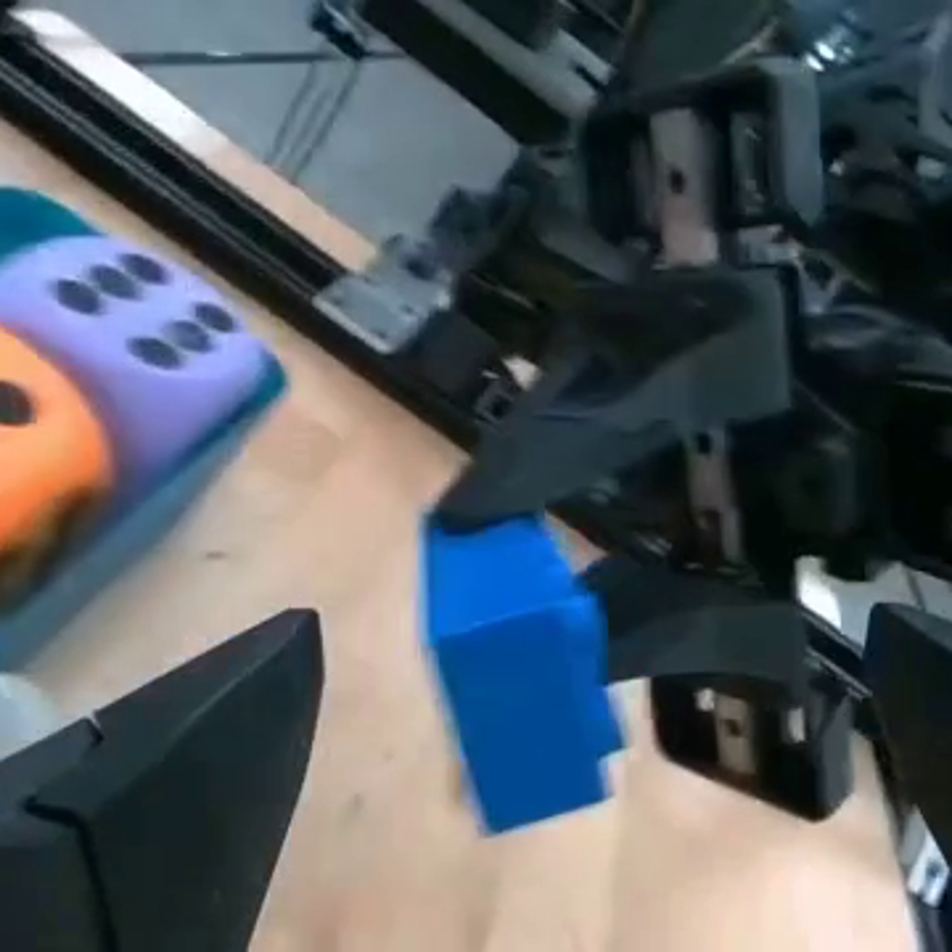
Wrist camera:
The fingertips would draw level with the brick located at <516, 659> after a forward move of 1cm.
